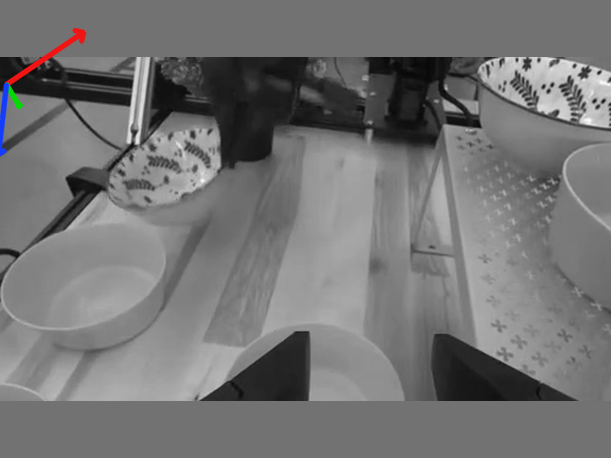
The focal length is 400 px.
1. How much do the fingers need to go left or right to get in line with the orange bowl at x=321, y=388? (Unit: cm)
left 1.9 centimeters
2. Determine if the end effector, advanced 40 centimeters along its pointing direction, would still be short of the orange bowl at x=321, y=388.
no
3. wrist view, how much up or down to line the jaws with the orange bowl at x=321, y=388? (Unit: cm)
down 12.7 centimeters
